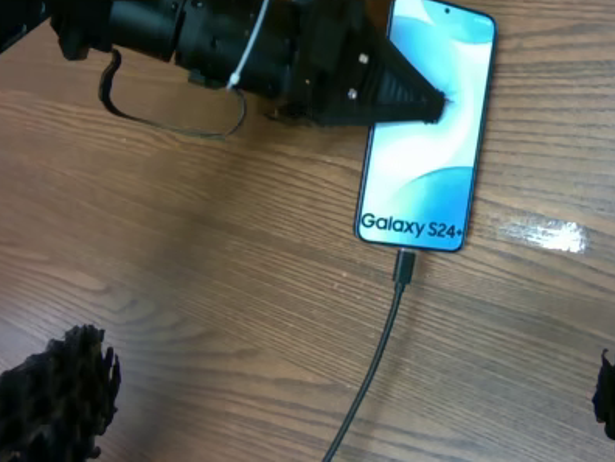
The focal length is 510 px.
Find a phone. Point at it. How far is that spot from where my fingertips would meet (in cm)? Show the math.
Where the fingertips would meet: pixel (368, 365), depth ≈ 9.5 cm
Phone: pixel (421, 167), depth ≈ 32.2 cm
Ahead = object depth - fingertip depth = 32.2 - 9.5 = 22.7 cm
Right of the fingertips ≈ 3.3 cm
Down from the fingertips ≈ -4.3 cm
Distance = sqrt(ahead^2 + right^2 + down^2) = sqrt(22.7^2 + 3.3^2 + (-4.3)^2) = 23.3 cm
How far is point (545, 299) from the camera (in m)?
0.321
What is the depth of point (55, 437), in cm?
7.8
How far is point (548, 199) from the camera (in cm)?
32.7
